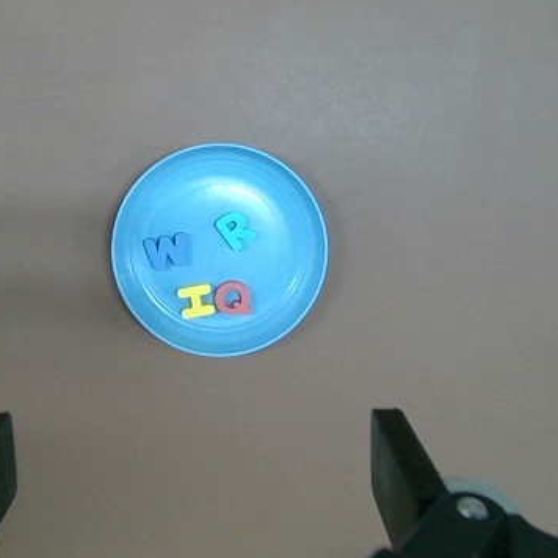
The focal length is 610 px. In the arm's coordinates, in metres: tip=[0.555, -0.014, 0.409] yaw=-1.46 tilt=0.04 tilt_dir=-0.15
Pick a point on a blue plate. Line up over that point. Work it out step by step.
Blue plate: at (293, 198)
Spot straight below the gripper: (213, 230)
Gap right in the image ~ 0.075 m
Gap up in the image ~ 0.030 m
Image right, in the arm's axes = (cos(yaw), sin(yaw)) = (cos(-1.46), sin(-1.46)) = (0.111, -0.994)
Image up, in the arm's axes = (-sin(yaw), cos(yaw)) = (0.994, 0.111)
Move = gap right * image right + gap up * image up = 0.075 * (0.111, -0.994) + 0.030 * (0.994, 0.111) = (0.038, -0.071) m
Target = tip + move = (0.555, -0.014) + (0.038, -0.071) = (0.593, -0.085) m
Distance to move = sqrt(0.038**2 + (-0.071)**2) = 0.081 m
Lined up already (within 0.02 m)? 0.081 >= 0.02, so no
